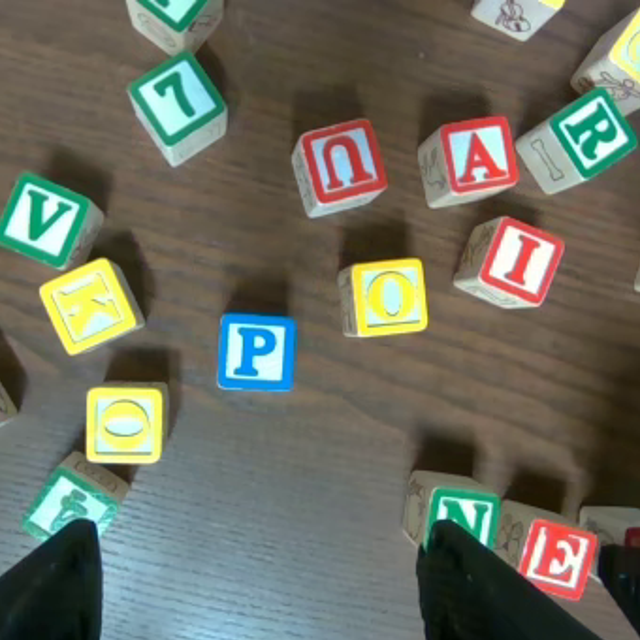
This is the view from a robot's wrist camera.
(1) Should a rope on the green-topped cube at (179, 104) be pulled leftwards to centre it in the frame?
[a] no
[b] yes
Solution: [a] no
(2) A gripper heading camera-right to come level with the yellow-topped end cube at (125, 420) halts here. Which error is this, overshot or stopped short?
[a] overshot
[b] stopped short
Solution: [a] overshot
